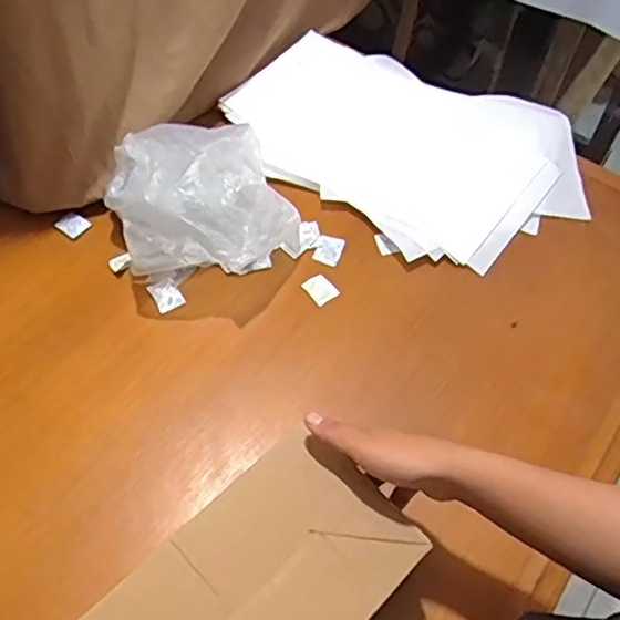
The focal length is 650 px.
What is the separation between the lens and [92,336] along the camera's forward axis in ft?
2.243

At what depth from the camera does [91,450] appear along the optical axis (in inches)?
24.20

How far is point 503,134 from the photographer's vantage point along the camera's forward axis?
908mm

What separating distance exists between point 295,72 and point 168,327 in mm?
514

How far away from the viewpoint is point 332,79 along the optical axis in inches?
39.23

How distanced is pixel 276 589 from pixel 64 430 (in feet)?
0.902

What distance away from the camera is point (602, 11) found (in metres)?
0.969

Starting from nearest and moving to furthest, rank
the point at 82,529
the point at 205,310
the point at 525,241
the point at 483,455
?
1. the point at 483,455
2. the point at 82,529
3. the point at 205,310
4. the point at 525,241

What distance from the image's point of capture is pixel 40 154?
683 mm

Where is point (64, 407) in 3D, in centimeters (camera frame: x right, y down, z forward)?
(-23.8, 9.5, 63.3)

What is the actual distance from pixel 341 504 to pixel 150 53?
1.762 ft

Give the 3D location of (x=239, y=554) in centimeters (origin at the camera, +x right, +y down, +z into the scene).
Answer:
(-5.1, 17.7, 47.4)

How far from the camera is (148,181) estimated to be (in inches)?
25.69

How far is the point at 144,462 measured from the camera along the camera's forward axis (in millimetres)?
613

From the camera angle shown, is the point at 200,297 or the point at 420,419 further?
the point at 200,297

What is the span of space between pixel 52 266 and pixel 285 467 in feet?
1.264

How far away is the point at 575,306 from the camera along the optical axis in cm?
74.2

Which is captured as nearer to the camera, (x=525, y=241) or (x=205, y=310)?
(x=205, y=310)

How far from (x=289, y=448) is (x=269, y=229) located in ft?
0.828

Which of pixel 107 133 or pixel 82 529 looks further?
pixel 107 133

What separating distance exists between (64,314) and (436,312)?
1.321 feet

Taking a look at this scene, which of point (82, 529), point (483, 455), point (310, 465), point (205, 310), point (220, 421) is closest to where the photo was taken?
point (483, 455)

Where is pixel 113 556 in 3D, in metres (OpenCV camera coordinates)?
(-0.171, 0.214, 0.567)
